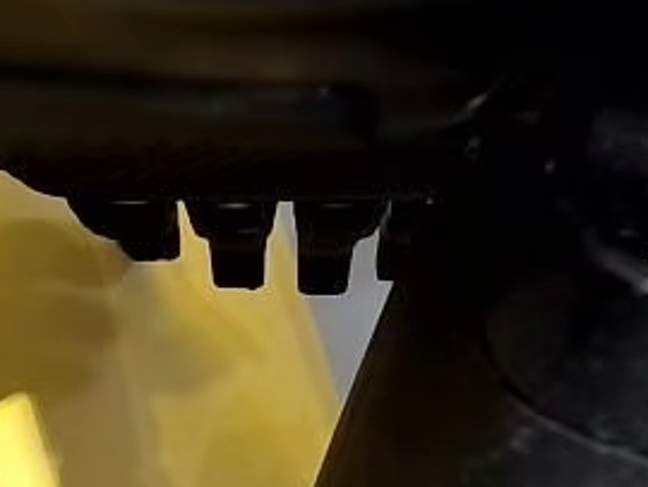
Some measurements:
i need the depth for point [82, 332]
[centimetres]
Roughly 16.0 cm.

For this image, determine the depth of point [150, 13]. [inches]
Roughly 2.1 in.

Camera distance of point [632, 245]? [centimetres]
Roughly 6.2 cm.

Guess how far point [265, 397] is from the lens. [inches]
Roughly 7.6 in.

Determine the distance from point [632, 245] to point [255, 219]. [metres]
Roughly 0.071 m.

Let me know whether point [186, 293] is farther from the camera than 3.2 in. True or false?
True.

